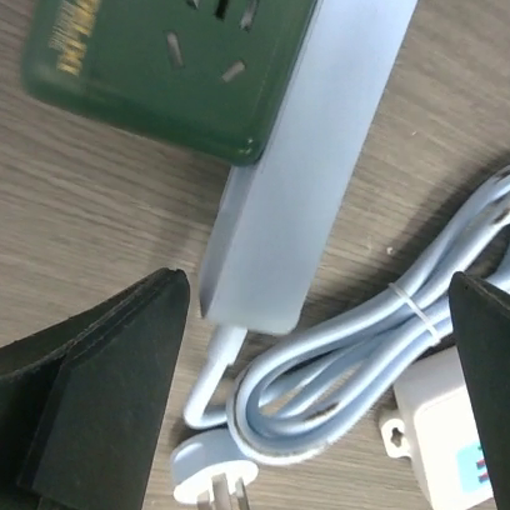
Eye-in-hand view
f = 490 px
From the fingertips, the distance to the shorter light-blue plastic strip seen at (321, 133) comes to 0.046 metres.
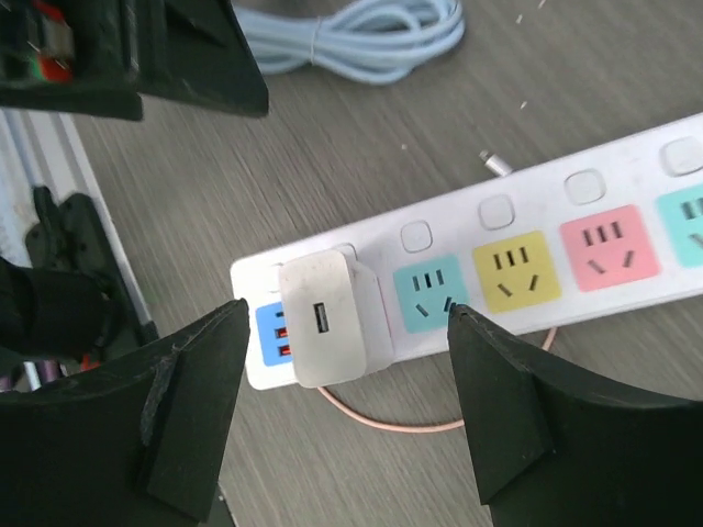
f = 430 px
From the fingertips, the distance to the long white power strip seen at (515, 259) comes to 0.102 metres.
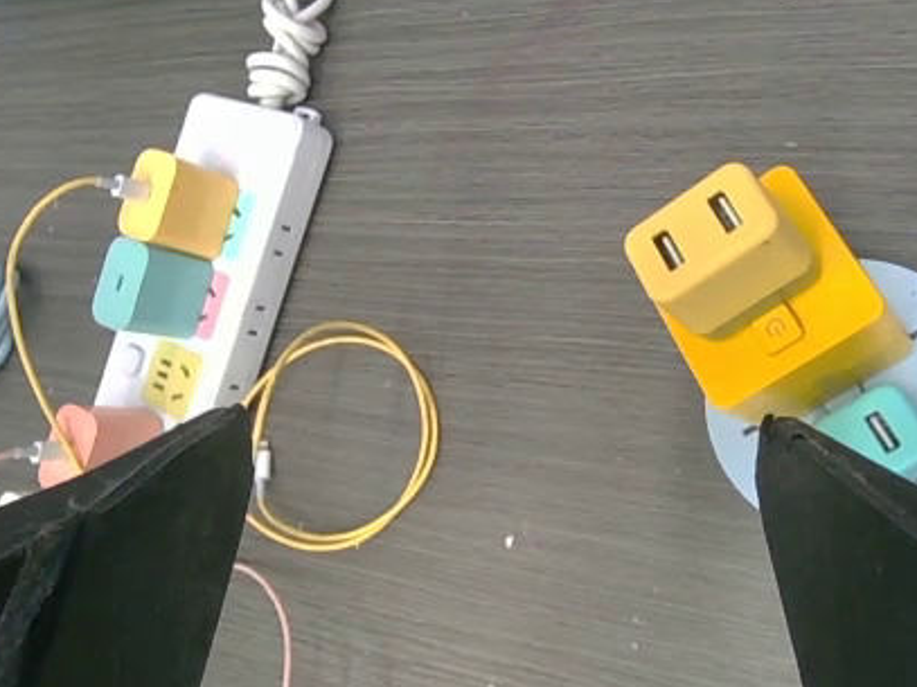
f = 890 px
From the fingertips, the distance to the yellow cube seen at (825, 316) comes to 0.143 metres.
